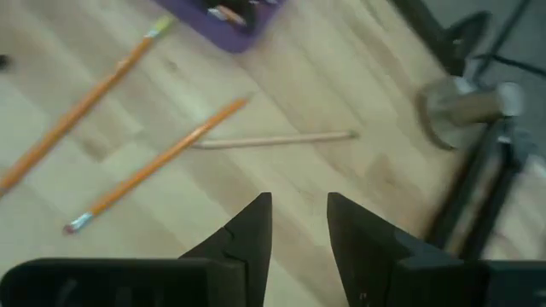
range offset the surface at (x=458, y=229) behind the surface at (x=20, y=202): 140 mm.
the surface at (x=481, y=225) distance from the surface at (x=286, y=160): 268 mm.
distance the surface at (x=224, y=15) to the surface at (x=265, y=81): 71 mm.
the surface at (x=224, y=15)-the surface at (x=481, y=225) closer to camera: The surface at (x=224, y=15).
